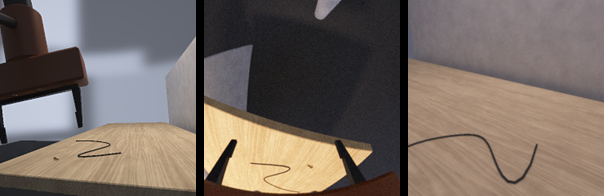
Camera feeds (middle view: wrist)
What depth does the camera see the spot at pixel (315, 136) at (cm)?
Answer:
27 centimetres.
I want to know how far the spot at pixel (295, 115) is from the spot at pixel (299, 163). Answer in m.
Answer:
Best guess: 0.97 metres.
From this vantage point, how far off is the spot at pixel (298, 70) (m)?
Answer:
Approximately 1.04 metres.
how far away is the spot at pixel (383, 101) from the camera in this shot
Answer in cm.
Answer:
Roughly 114 centimetres.
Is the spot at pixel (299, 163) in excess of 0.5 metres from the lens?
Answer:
No
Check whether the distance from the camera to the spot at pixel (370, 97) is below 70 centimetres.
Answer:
No
